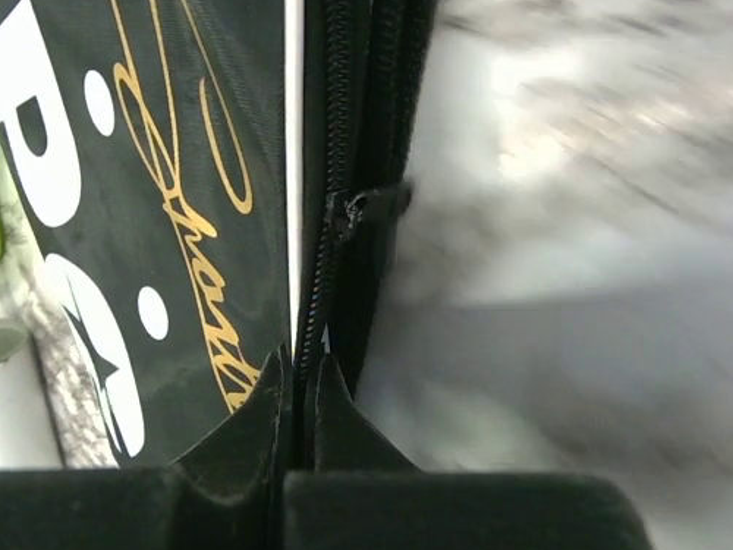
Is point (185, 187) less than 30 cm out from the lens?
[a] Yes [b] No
a
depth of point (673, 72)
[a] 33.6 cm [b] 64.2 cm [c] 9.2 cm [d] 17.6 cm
c
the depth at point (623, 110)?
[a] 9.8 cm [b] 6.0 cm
a
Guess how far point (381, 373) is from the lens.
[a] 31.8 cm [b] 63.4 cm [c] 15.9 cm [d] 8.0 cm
c
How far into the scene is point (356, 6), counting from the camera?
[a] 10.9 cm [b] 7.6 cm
a
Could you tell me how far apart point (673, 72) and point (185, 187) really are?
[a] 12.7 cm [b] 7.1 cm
a
